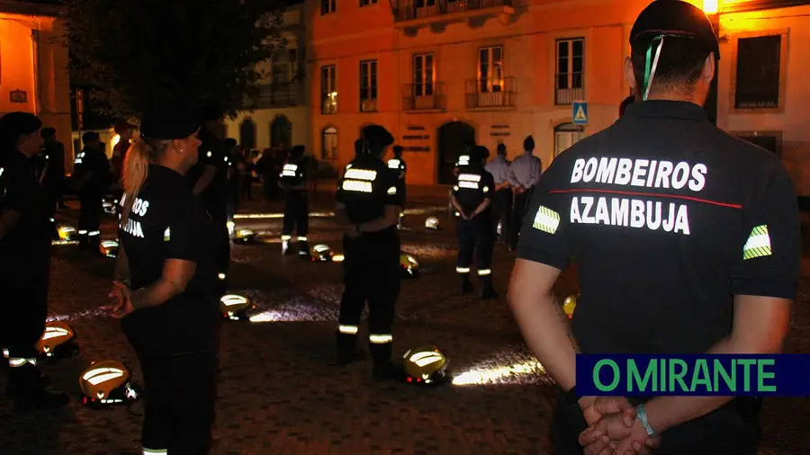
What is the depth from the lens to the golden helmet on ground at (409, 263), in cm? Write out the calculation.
Opposite edges: (406, 252), (406, 277)
True span across the view ≈ 37.9 cm
Apparent span = 277 - 252 = 25 px
Focal length ≈ 790 px
Distance from the camera = focal length · true span / apparent span = 790 · 37.9 / 25 = 1197.6 cm
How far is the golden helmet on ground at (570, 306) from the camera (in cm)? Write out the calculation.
Opposite edges: (576, 294), (568, 319)
True span across the view ≈ 26.6 cm
Apparent span = √((576 - 568)² + (319 - 294)²) = 26 px
Distance from the camera = focal length · true span / apparent span = 790 · 26.6 / 26 = 808.2 cm
